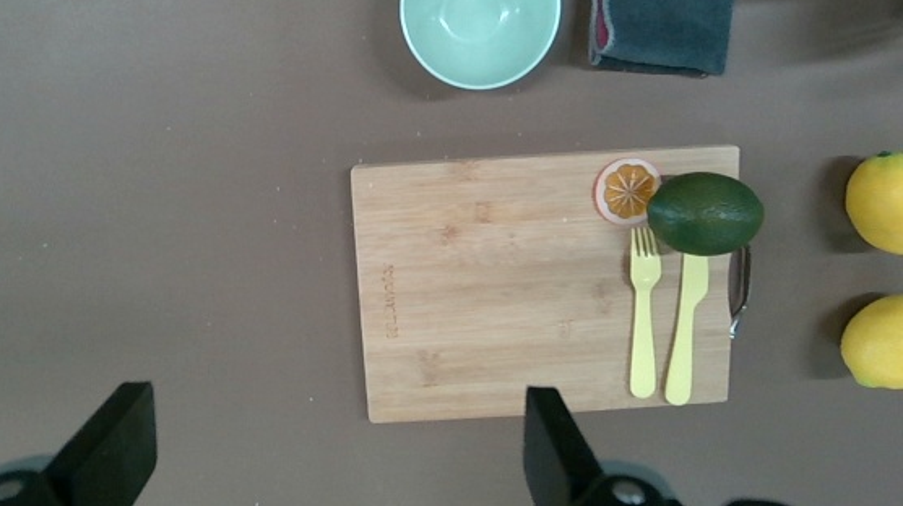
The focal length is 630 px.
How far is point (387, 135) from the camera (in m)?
0.540
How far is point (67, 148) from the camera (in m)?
0.543
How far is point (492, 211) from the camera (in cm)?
53.6
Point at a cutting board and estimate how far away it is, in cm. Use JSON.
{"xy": [497, 291], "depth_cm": 54.9}
